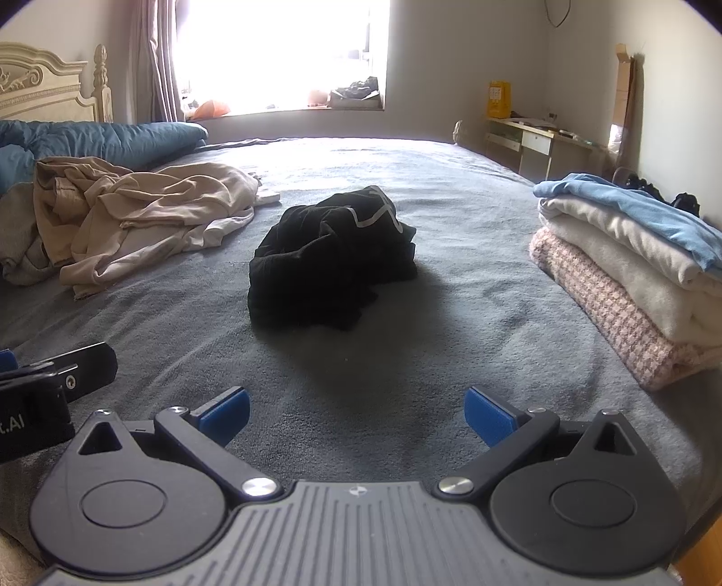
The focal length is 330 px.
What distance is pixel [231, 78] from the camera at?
about 2093 mm
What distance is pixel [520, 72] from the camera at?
about 1675 mm
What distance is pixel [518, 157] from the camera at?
about 1669 mm
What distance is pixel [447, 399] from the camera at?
about 258 mm
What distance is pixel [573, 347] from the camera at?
about 301 mm
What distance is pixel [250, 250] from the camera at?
about 470 mm
